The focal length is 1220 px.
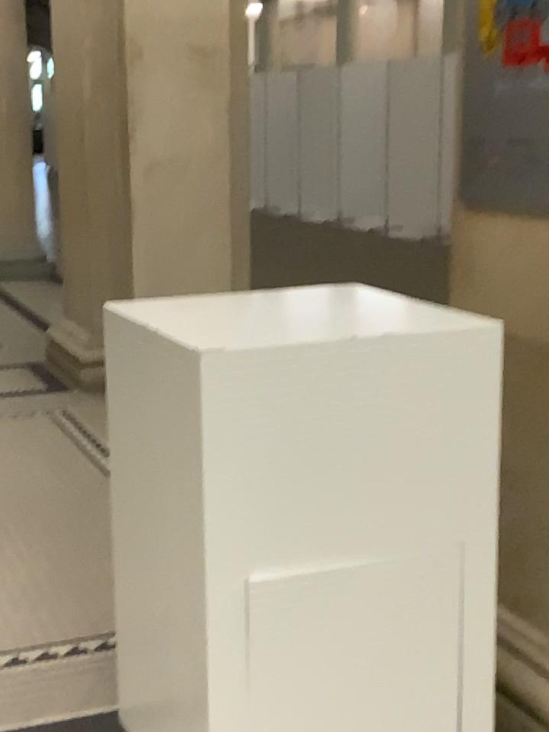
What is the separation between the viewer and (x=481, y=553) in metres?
2.34

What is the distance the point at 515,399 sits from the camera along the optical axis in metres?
2.74

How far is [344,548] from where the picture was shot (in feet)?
7.33

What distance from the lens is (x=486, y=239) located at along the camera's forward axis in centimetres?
273

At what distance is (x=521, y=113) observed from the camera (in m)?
2.57

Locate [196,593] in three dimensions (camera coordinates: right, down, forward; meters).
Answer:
(-0.14, 0.41, 2.20)

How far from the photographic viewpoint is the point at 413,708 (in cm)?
237

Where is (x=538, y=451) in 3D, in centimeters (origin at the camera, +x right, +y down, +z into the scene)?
(57, 19, 270)

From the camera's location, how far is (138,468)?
92.4 inches

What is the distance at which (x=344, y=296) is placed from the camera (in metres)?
2.28

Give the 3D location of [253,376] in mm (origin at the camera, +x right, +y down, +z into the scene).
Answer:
(-37, 18, 2094)

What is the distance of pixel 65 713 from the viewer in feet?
9.35
